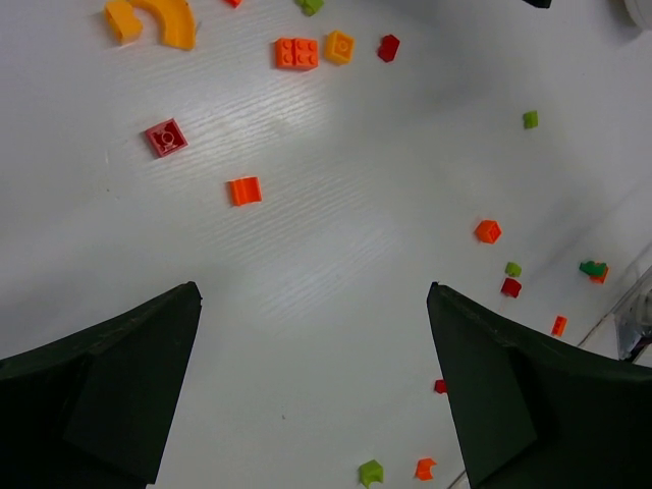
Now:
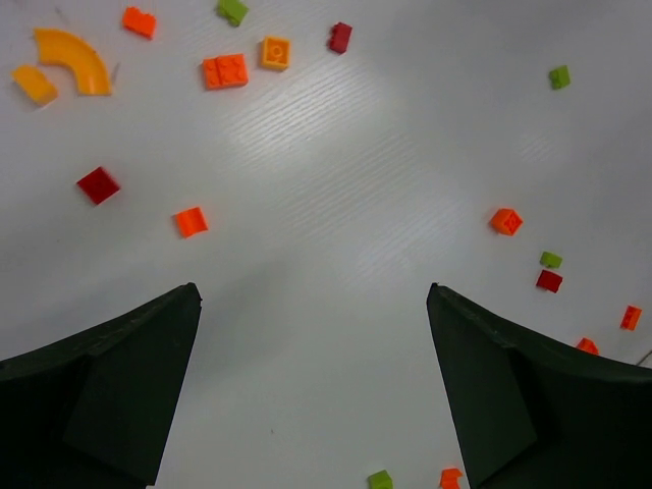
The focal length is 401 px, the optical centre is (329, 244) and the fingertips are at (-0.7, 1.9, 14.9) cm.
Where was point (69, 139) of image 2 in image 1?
[143, 84]
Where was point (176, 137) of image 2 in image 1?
[243, 105]
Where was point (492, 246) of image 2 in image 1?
[474, 252]
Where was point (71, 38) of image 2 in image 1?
out of view
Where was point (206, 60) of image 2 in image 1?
[283, 39]
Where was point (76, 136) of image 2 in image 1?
[150, 83]
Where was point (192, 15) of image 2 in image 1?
out of view
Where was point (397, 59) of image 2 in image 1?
[428, 78]
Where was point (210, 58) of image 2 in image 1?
[288, 38]
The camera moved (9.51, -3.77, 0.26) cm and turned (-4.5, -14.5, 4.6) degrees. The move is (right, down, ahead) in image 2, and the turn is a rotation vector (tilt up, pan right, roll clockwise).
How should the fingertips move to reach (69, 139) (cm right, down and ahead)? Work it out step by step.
Same point in image 1: (143, 84)
Lens distortion: small
With the camera's turn undone = (143, 84) rotated by (4.5, 14.5, -4.6) degrees = (239, 72)
Shift in x = 239 − 69 = 170 px
Pixels from centre = 239 − 329 = -90 px
Depth = (focal length × move right − pixels from centre × move ahead) ÷ shift = (401 × 9.51 − (-90) × 0.26) ÷ 170 = (3813.51 − (-23.4)) ÷ 170 = 3836.91 ÷ 170 = 22.6 cm
Right of the camera ≈ -14.9 cm
Down from the camera ≈ -6.0 cm
From the fingertips = (right, down, depth) − fingertips = (-14.9, -6.0, 22.6) − (-0.7, 1.9, 14.9) = (-14.2, -7.9, 7.7) cm
Between the fingers? no
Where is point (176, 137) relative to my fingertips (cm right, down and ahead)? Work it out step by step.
Same point in image 1: (243, 105)
Lens distortion: small
With the camera's turn undone = (243, 105) rotated by (4.5, 14.5, -4.6) degrees = (333, 76)
Shift in x = 333 − 176 = 157 px
Pixels from centre = 333 − 329 = 4 px
Depth = (focal length × move right − pixels from centre × move ahead) ÷ shift = (401 × 9.51 − 4 × 0.26) ÷ 157 = (3813.51 − 1.04) ÷ 157 = 3812.47 ÷ 157 = 24.3 cm
Right of the camera ≈ -9.4 cm
Down from the camera ≈ -6.6 cm
From the fingertips = (right, down, depth) − fingertips = (-9.4, -6.6, 24.3) − (-0.7, 1.9, 14.9) = (-8.7, -8.5, 9.4) cm
Between the fingers? no
